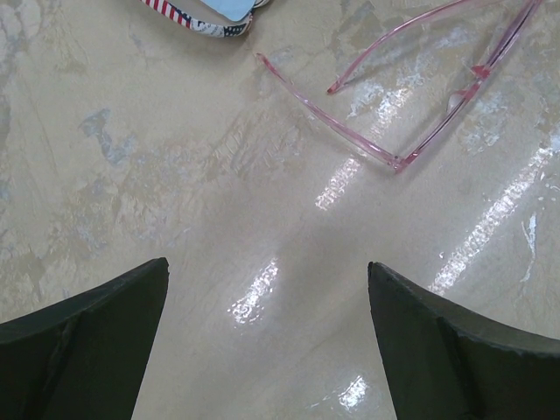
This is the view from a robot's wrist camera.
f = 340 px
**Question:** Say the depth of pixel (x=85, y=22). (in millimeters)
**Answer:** About 316 mm.

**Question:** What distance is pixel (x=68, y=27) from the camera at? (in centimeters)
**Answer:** About 31.9 cm.

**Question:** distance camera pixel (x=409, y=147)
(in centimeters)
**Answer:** About 25.0 cm.

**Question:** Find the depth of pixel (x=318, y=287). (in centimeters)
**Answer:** About 25.5 cm.

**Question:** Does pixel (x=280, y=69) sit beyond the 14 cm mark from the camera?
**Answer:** Yes.

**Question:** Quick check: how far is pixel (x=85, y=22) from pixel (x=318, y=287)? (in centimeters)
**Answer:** About 32.2 cm.

